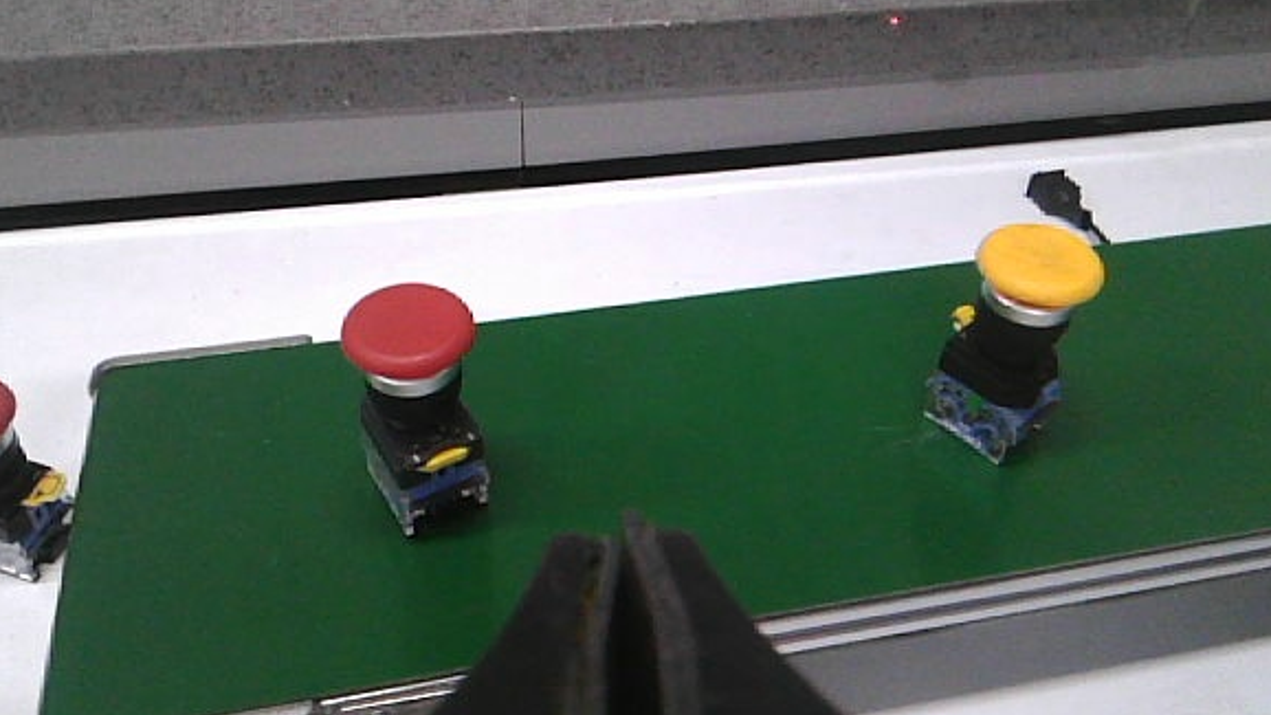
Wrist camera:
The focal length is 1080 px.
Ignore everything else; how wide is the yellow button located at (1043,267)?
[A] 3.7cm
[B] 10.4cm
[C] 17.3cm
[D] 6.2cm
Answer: [A]
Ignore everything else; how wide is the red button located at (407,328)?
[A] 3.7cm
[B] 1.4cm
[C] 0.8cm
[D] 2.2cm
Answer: [A]
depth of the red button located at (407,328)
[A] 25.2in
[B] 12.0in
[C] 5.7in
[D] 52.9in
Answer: [B]
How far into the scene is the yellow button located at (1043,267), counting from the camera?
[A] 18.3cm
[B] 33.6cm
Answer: [B]
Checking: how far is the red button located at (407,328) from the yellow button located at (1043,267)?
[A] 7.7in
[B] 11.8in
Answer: [A]
